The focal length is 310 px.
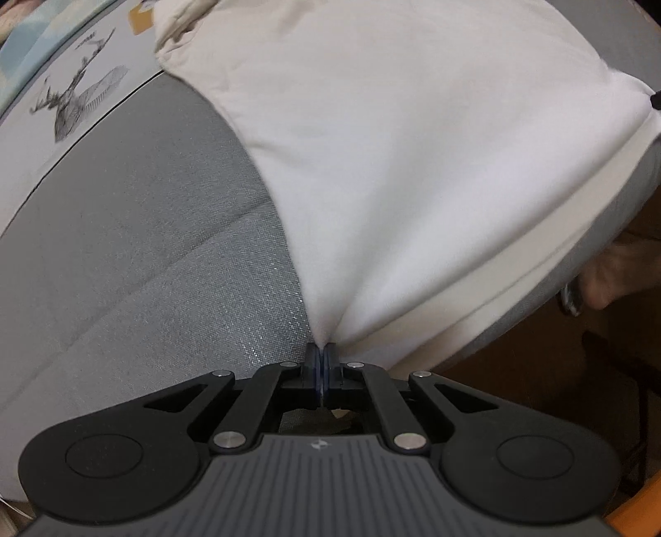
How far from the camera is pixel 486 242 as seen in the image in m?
0.158

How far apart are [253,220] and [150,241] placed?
7.9 cm

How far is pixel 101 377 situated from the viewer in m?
0.184

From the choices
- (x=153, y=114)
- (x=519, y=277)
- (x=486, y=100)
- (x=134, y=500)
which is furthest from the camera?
(x=153, y=114)

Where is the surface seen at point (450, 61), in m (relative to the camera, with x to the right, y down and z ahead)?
(0.104, -0.172, 0.186)

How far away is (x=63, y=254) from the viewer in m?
0.204

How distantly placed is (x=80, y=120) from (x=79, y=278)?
0.186 meters

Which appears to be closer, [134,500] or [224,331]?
[134,500]

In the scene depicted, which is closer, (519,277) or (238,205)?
(519,277)

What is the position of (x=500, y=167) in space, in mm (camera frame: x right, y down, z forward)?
(119, -72, 171)

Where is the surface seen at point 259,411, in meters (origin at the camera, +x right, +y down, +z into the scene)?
(-0.016, 0.035, 0.072)

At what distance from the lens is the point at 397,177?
0.172 metres

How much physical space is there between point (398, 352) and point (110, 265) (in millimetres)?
211

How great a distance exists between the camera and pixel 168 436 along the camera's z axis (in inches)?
2.22

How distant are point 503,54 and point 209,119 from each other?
26.0 cm

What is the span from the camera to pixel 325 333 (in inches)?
5.95

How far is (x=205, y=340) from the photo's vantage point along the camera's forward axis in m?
0.178

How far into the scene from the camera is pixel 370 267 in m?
0.160

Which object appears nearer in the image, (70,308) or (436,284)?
(436,284)

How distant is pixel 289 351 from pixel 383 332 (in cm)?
5.5

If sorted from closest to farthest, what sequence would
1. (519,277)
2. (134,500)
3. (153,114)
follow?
(134,500), (519,277), (153,114)

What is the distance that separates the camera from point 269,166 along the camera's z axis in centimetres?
18.8

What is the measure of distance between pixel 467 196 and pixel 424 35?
0.520 ft
